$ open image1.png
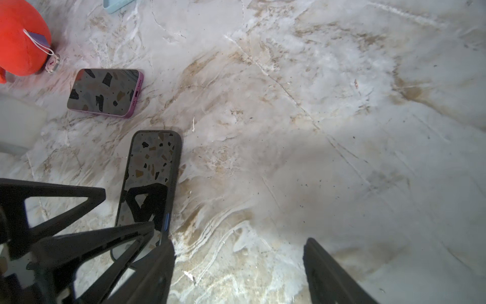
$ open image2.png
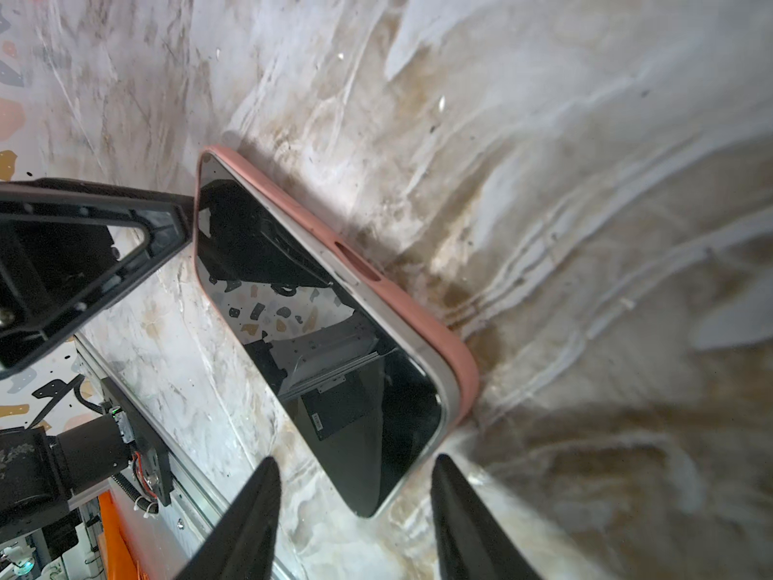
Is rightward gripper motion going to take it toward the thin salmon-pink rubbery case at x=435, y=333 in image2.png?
yes

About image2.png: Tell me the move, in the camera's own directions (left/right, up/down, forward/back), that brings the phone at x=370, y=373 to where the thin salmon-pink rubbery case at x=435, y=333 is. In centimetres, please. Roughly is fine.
right: 2 cm / up: 1 cm / back: 1 cm

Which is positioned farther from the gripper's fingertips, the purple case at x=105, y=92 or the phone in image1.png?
the purple case

